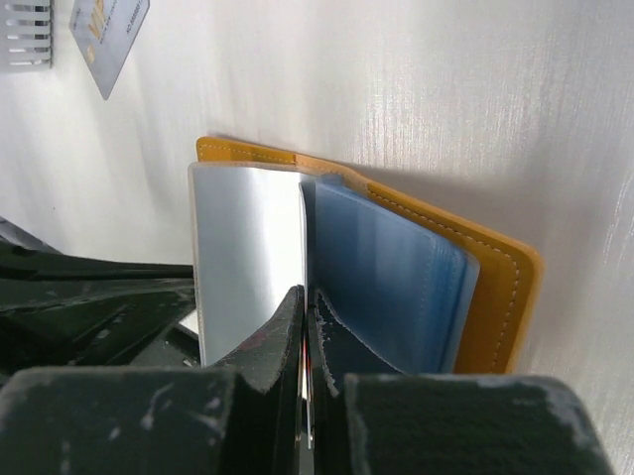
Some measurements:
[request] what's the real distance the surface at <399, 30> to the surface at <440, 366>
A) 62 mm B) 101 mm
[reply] B
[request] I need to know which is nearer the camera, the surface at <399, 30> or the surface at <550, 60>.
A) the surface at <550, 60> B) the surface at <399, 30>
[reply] A
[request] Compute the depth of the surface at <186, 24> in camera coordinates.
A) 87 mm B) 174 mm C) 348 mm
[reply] B
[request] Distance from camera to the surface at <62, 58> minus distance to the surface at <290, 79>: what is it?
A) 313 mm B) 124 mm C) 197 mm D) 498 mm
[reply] B
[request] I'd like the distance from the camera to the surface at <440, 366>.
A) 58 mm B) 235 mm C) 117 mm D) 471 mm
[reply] C
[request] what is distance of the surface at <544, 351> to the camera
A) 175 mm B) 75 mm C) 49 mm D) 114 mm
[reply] D
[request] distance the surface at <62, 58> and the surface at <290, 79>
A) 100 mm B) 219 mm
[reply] B
